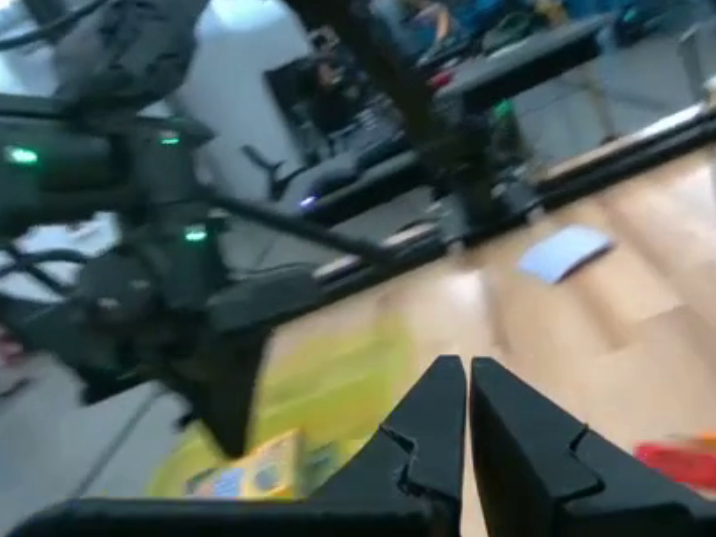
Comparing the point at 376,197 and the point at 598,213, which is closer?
the point at 598,213

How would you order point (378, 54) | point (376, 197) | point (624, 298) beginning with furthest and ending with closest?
point (376, 197)
point (378, 54)
point (624, 298)

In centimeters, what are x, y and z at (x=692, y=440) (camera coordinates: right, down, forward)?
(17.9, 9.2, 28.9)

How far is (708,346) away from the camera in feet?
1.144

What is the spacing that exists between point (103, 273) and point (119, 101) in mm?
101

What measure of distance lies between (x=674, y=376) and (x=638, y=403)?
0.031 metres

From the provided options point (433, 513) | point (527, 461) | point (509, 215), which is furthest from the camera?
point (509, 215)

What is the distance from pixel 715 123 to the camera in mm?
663

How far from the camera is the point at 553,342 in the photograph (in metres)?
0.439

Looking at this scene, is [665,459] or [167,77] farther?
[167,77]

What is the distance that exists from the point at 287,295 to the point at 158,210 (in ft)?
0.310

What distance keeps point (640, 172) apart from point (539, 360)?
37.1cm

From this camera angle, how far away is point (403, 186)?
114.4 cm

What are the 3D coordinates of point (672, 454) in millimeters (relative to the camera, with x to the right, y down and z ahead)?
(167, 99, 287)

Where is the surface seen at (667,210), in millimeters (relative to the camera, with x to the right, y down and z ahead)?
(312, -59, 552)

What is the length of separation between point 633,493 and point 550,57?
1213 mm

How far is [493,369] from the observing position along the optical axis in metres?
0.097

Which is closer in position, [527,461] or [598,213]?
[527,461]

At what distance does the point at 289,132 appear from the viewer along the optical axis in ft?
18.445

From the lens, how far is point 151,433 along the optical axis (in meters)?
3.037

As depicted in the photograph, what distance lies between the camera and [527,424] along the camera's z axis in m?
0.075

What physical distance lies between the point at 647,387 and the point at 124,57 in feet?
1.199

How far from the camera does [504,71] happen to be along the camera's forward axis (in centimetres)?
114.2
